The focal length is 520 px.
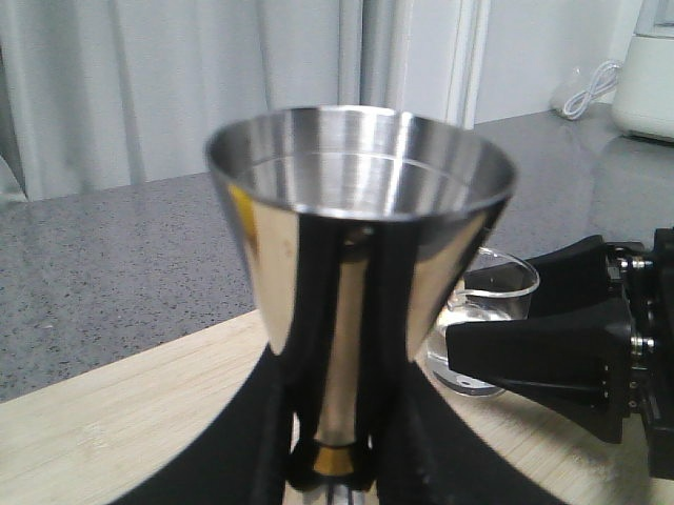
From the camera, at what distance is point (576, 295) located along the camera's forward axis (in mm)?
266

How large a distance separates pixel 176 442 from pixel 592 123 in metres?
0.99

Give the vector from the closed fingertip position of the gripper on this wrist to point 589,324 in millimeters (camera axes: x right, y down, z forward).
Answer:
(97, 3, 84)

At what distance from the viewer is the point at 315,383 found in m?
0.08

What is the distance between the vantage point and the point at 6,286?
1.221 feet

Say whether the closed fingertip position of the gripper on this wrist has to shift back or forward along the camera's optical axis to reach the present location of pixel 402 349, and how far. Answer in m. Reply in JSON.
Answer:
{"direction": "back", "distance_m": 0.038}

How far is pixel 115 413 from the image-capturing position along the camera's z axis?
0.24 m

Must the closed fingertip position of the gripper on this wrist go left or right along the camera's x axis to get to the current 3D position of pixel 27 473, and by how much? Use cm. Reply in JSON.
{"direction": "left", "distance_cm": 12.3}

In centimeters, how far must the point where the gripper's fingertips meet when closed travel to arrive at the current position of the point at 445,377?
16.7

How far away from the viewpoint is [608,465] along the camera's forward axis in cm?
22.9

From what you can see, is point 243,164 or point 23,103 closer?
point 243,164

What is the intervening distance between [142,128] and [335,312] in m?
0.59

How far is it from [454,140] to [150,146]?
0.57 metres

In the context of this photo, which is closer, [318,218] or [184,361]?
[318,218]

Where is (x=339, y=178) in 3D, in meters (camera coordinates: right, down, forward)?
(0.000, -0.011, 0.108)

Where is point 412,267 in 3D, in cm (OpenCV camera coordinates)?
(1.0, 0.5, 6.6)

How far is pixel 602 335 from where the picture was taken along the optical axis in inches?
7.70

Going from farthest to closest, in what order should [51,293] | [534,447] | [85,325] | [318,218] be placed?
[51,293] > [85,325] > [534,447] > [318,218]

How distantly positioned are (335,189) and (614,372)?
152mm

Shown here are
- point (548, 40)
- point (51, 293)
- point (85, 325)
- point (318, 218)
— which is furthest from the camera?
point (548, 40)

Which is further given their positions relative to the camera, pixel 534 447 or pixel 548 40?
pixel 548 40

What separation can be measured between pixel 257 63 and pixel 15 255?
35.5 cm

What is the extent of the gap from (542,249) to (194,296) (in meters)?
0.30

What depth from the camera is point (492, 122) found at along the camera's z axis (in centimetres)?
96.4

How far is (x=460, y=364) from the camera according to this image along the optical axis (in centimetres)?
23.8

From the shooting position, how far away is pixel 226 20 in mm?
588

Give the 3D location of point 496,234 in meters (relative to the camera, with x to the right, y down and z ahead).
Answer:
(0.151, 0.003, 0.495)
